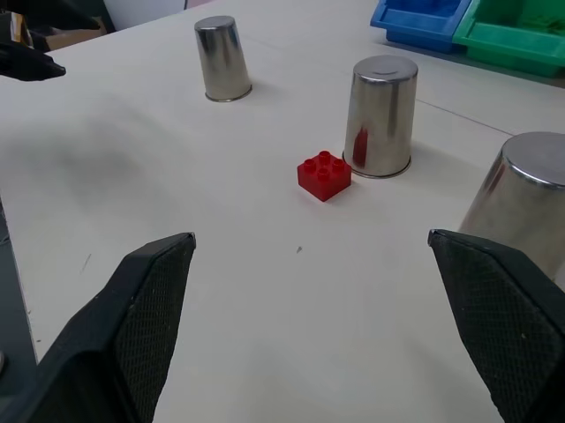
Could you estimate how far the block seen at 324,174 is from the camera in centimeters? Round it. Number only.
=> 27
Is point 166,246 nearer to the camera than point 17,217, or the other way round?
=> point 166,246
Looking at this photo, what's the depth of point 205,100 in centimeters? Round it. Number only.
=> 44
